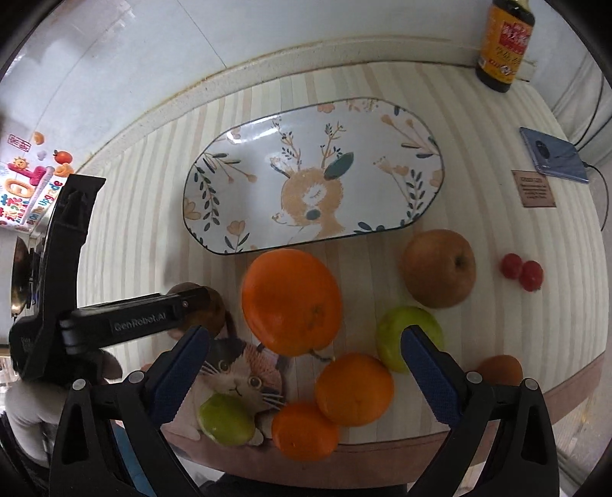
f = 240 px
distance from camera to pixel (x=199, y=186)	25.1 cm
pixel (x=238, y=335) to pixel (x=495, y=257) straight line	27.8 cm
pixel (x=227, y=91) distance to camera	29.0 cm
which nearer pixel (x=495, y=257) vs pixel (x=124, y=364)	pixel (x=495, y=257)
